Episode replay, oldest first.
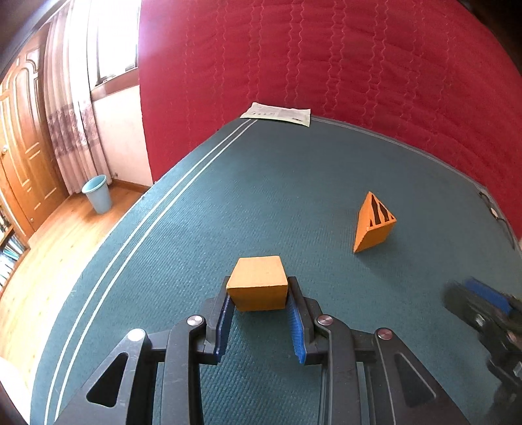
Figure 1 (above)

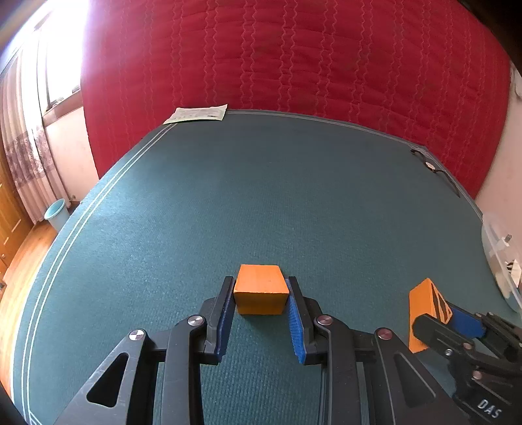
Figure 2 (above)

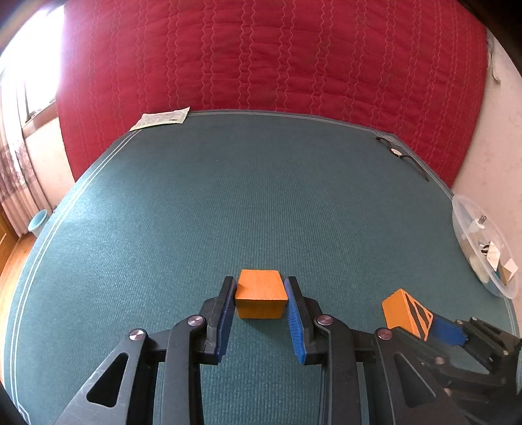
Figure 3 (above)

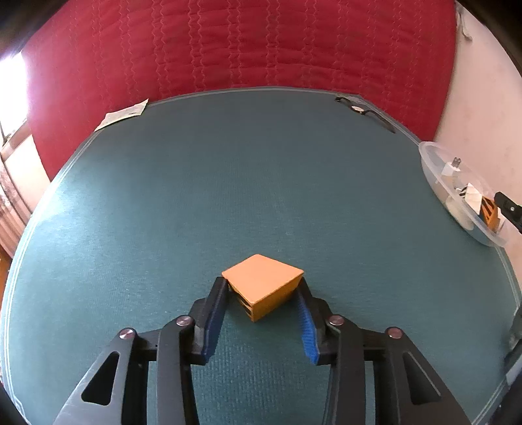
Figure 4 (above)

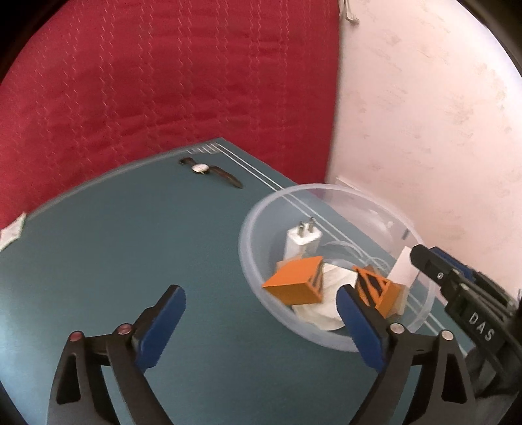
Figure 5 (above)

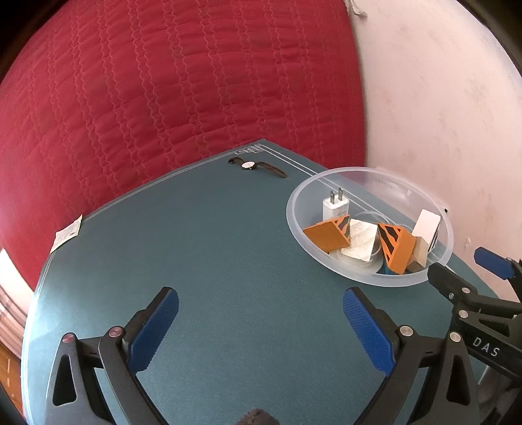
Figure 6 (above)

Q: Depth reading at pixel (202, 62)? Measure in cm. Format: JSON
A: {"value_cm": 39.4}
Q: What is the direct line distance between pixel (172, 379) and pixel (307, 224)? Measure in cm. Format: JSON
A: {"value_cm": 23.0}
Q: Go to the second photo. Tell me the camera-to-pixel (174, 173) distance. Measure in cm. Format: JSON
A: {"value_cm": 24.5}
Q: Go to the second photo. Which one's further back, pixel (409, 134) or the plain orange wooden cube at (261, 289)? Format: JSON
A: {"value": "pixel (409, 134)"}
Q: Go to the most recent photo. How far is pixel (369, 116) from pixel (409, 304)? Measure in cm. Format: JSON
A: {"value_cm": 84.7}
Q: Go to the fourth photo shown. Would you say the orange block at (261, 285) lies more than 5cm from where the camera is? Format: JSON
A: {"value": true}
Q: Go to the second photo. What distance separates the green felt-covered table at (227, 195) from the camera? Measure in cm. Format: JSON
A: {"value_cm": 21.6}
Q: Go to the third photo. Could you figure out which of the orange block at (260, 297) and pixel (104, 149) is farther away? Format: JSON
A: {"value": "pixel (104, 149)"}
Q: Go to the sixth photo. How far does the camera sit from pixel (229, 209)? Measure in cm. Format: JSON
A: {"value_cm": 32.4}
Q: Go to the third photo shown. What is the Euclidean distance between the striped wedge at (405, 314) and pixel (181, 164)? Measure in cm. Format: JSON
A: {"value_cm": 31.2}
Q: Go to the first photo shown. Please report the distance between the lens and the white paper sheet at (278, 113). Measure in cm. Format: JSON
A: {"value_cm": 38.7}
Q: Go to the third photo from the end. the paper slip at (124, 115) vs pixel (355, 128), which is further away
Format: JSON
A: {"value": "paper slip at (124, 115)"}
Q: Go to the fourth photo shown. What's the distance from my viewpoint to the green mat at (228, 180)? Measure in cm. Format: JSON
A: {"value_cm": 19.3}
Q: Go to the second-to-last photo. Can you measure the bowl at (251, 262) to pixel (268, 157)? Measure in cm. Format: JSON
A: {"value_cm": 54.8}
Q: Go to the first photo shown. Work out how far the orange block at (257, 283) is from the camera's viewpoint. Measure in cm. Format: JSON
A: {"value_cm": 10.0}
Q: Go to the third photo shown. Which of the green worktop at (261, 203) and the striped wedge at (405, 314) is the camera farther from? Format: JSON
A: {"value": "green worktop"}
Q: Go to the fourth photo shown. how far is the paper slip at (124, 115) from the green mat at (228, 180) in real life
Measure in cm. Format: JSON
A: {"value_cm": 42.3}
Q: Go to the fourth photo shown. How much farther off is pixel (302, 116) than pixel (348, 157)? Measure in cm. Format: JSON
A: {"value_cm": 8.1}
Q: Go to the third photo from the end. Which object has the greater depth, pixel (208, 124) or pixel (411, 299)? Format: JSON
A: {"value": "pixel (208, 124)"}
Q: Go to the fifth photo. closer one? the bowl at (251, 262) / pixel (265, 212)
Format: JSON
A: {"value": "bowl at (251, 262)"}
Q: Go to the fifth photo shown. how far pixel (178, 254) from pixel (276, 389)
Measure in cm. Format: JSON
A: {"value_cm": 17.1}
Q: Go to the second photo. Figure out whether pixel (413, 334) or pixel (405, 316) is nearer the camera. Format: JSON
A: {"value": "pixel (413, 334)"}
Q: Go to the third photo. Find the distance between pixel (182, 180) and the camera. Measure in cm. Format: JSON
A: {"value_cm": 23.7}
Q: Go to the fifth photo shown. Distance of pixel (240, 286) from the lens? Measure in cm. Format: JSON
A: {"value_cm": 19.1}
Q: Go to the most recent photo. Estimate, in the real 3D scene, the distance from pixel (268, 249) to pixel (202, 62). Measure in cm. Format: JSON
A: {"value_cm": 53.5}
